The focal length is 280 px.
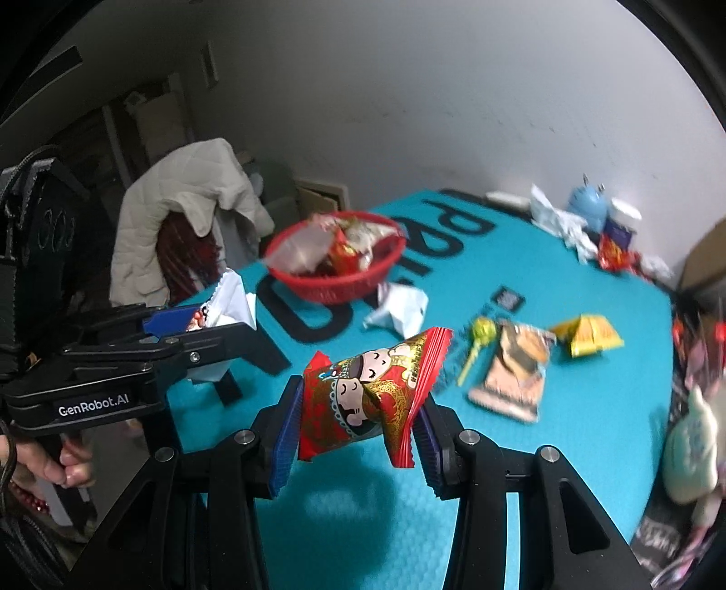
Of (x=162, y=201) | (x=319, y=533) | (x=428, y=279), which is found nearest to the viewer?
(x=319, y=533)

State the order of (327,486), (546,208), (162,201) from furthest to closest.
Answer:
1. (162,201)
2. (546,208)
3. (327,486)

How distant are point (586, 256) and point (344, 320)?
400 millimetres

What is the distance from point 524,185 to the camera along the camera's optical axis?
19.05 inches

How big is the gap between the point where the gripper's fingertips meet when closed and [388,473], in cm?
10.9

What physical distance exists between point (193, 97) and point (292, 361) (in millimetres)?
3024

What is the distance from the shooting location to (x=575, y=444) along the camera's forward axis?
16.6 centimetres

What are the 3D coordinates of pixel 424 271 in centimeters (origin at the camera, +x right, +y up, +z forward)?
(9.0, 5.2, 36.9)

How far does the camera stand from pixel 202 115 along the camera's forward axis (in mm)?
1815

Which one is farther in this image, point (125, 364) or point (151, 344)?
point (151, 344)

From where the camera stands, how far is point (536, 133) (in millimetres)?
393

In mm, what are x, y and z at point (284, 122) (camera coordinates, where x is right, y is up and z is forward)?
(-327, 839, 1016)

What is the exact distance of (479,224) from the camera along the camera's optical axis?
1.486 ft

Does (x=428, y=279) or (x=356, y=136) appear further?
(x=356, y=136)

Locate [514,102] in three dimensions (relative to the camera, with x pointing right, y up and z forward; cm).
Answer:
(32.0, 42.3, 38.4)

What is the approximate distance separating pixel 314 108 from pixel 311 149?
7.44 inches

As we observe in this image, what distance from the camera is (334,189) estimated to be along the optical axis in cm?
101.1

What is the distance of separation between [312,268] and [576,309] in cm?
33.2

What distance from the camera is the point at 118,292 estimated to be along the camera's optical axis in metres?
0.697

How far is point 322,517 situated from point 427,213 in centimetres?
50.2

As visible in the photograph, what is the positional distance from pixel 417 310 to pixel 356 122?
0.744 metres

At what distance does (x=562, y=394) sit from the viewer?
0.205 m

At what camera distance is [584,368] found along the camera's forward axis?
21.8 centimetres

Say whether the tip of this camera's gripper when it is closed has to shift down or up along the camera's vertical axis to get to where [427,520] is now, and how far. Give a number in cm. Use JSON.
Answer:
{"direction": "down", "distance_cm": 11.5}

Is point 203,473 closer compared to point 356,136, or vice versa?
point 203,473

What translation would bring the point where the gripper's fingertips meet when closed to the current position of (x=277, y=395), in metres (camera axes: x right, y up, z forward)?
(-0.079, -0.046, 0.124)

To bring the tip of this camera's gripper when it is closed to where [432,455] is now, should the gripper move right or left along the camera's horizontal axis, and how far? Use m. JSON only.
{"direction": "right", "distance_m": 0.021}
